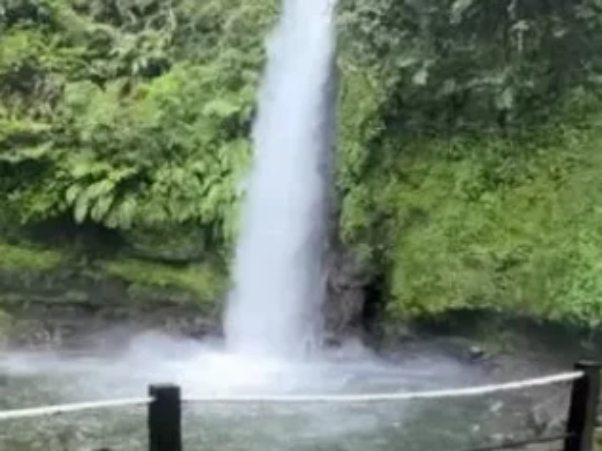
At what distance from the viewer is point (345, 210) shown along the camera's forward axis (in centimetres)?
1314

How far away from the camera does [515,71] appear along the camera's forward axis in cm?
1138

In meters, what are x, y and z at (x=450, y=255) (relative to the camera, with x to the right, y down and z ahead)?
(1.86, 0.38, 11.90)

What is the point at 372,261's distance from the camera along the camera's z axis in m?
12.9

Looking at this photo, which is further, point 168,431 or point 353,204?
point 353,204

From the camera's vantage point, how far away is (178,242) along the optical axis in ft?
47.0

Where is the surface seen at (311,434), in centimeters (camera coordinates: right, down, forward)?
(10, 208, 936)

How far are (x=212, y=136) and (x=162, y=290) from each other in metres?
2.53

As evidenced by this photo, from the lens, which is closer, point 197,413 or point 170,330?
point 197,413

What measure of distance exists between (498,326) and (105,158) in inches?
253

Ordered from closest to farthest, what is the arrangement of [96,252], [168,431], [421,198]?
[168,431] → [421,198] → [96,252]

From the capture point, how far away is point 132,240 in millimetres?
14432

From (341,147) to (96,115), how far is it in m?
4.10

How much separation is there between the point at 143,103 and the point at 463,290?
20.4 ft

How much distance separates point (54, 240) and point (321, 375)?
5.47 metres

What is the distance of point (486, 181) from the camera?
11949mm

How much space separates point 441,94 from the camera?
480 inches

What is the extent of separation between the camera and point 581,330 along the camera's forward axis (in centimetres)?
1090

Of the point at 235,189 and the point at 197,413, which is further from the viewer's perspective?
the point at 235,189

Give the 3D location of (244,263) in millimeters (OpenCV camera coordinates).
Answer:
(-849, 571, 14010)

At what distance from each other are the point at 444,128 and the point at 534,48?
5.46 ft

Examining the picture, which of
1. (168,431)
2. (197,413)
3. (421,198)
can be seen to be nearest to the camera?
(168,431)

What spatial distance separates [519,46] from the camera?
11350mm
